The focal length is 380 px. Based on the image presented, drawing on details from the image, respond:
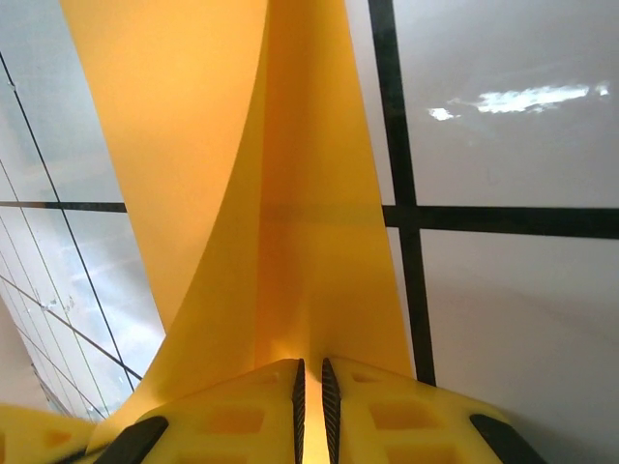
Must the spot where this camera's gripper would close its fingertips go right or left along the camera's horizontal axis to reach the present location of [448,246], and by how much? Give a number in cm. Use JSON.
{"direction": "right", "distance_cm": 2.0}

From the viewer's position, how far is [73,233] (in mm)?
200

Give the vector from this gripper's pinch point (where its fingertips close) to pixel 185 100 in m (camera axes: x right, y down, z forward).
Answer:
(-0.032, -0.068, 0.000)

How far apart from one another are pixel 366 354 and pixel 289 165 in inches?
1.66

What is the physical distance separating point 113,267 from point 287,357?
11.7 cm

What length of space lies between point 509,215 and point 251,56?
0.054 metres

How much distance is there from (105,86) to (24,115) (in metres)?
0.103

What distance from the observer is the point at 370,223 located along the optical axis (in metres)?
0.068

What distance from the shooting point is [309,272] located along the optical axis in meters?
0.082

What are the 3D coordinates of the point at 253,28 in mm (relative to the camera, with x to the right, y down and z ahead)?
(-10, -38, 70)

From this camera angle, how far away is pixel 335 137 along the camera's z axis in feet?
0.217

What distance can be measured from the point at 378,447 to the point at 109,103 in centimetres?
12.2

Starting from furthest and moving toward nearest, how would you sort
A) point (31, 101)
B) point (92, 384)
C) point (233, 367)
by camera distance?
1. point (92, 384)
2. point (31, 101)
3. point (233, 367)

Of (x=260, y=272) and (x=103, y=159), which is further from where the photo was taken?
(x=103, y=159)

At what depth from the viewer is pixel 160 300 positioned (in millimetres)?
151

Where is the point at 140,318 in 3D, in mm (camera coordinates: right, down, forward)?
(-78, 38, 176)

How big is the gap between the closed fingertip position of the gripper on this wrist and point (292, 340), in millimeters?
11

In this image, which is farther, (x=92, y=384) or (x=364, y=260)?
(x=92, y=384)

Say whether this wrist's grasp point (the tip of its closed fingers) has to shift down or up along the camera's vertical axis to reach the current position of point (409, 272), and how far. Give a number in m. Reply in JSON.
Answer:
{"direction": "up", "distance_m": 0.028}

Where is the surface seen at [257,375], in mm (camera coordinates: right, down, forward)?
(-11, 29, 79)

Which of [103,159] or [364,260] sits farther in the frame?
[103,159]

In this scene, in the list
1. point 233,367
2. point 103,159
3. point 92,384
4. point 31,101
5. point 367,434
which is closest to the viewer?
point 367,434

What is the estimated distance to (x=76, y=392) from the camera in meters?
0.408

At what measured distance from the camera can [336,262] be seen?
0.250 ft

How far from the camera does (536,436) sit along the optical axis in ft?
0.205

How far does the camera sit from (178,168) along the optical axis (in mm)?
107
